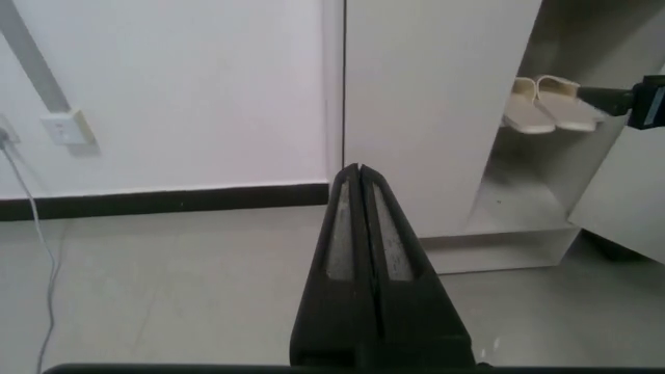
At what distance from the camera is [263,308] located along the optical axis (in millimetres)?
678

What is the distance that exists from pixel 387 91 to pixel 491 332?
0.52 m

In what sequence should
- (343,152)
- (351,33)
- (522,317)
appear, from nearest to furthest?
1. (351,33)
2. (343,152)
3. (522,317)

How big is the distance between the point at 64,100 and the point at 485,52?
773mm

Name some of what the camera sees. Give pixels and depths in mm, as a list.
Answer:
- tiled floor (187, 271): 738 mm

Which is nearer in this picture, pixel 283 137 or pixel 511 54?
pixel 511 54

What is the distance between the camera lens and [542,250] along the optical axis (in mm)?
763

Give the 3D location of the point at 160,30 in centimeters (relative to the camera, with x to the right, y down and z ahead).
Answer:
(-30.9, -29.7, 61.8)

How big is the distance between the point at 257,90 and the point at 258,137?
0.11 meters

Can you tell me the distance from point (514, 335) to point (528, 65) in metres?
0.55

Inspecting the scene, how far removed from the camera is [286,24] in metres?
0.62

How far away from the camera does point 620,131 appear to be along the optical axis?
526 mm

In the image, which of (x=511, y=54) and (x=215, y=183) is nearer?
(x=511, y=54)

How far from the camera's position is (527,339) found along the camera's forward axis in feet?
2.11

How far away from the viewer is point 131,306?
681 mm

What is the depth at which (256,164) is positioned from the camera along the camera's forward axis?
0.80m

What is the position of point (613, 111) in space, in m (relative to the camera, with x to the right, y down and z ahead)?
(0.266, -0.075, 0.308)

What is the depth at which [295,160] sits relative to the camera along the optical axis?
2.628ft
